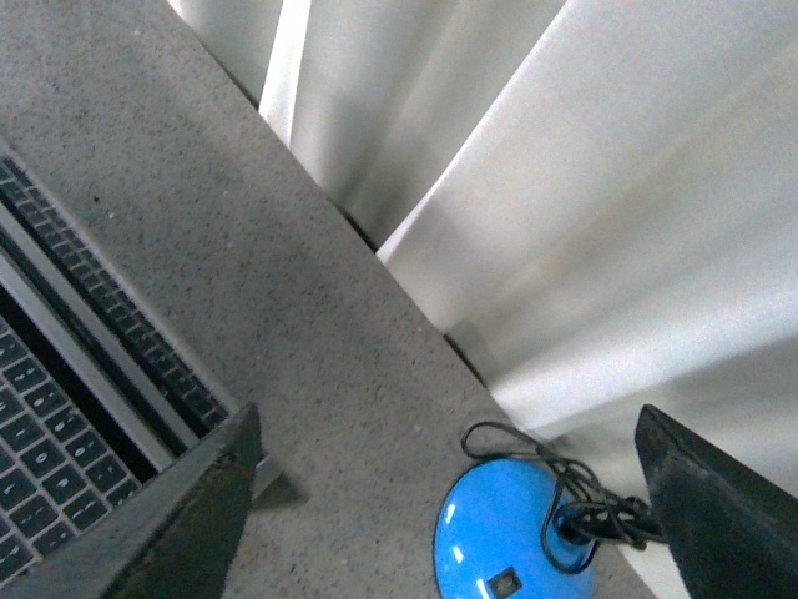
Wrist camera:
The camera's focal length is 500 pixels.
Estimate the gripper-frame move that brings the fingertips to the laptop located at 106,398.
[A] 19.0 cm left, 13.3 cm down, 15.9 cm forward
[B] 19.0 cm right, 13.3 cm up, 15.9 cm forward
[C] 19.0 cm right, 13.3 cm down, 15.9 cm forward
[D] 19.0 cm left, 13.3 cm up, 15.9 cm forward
A
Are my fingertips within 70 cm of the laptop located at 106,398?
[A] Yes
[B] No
A
